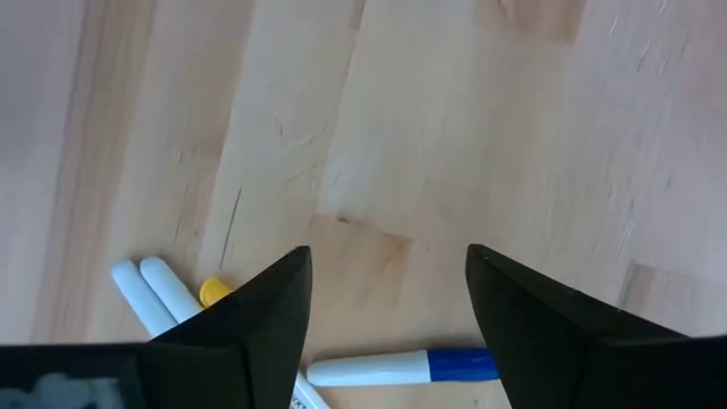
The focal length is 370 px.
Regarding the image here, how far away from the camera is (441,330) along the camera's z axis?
0.157 m

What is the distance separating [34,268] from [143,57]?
0.111 metres

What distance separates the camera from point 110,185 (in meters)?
0.166

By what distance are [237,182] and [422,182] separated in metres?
0.080

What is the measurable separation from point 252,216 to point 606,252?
149 millimetres

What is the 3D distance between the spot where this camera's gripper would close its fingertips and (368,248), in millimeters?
50

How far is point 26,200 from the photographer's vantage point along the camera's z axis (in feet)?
0.557

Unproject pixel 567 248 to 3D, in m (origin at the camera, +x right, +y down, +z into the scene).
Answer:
(0.085, 0.018, 0.152)

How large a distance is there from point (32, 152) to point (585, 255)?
0.249m

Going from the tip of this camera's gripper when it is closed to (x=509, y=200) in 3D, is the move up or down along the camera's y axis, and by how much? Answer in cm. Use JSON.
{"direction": "up", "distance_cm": 2.0}

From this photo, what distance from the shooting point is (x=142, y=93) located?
0.164 m

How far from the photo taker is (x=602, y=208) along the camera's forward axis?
0.493 feet

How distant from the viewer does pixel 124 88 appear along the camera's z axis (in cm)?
16.4

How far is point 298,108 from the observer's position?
0.159 metres

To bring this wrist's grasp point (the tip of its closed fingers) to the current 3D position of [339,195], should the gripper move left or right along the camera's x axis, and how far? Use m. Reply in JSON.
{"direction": "left", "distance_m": 0.020}

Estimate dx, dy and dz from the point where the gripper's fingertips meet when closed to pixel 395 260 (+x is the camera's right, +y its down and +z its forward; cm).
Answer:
(0.4, 0.6, 4.8)

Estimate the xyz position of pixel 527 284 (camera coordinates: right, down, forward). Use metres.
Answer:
(0.036, 0.017, 0.079)

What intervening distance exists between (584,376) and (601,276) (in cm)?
11.0

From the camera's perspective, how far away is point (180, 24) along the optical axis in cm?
16.1

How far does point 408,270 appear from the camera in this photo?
0.157 metres

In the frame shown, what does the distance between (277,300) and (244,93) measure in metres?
0.115

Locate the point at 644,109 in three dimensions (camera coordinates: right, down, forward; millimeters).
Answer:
(114, -38, 148)
